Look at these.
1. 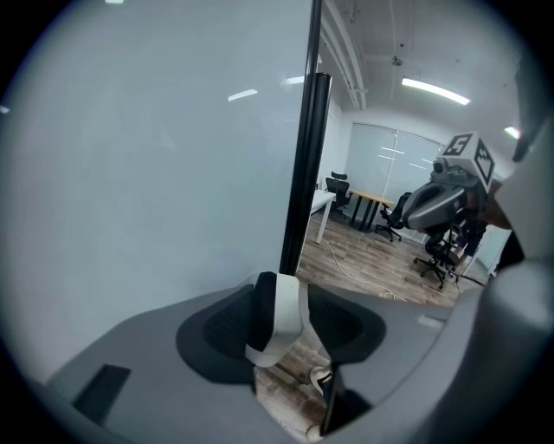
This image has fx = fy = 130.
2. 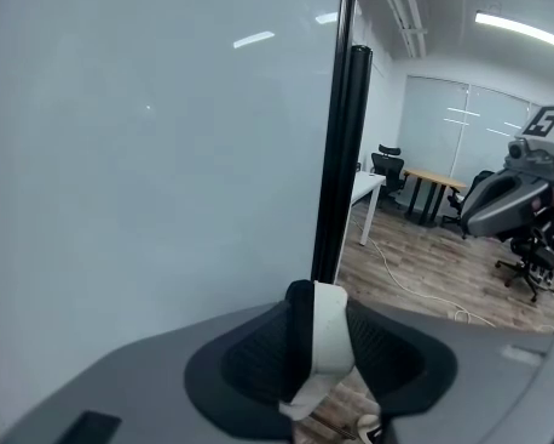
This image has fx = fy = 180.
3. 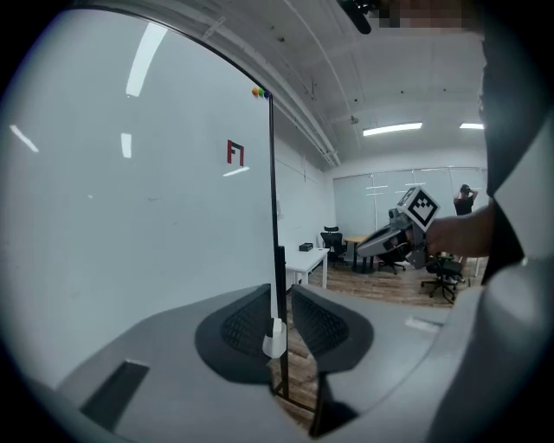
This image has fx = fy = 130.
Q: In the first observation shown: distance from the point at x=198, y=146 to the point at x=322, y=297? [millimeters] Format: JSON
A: {"value_mm": 113}
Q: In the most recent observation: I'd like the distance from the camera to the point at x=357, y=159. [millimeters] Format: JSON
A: {"value_mm": 3099}
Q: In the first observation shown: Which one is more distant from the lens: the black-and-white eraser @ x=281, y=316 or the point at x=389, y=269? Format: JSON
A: {"value": "point at x=389, y=269"}
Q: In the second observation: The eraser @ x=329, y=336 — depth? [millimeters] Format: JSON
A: {"value_mm": 101}
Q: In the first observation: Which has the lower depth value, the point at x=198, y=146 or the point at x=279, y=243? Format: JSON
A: {"value": "point at x=198, y=146"}
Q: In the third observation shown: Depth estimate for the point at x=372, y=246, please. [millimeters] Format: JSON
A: {"value_mm": 241}
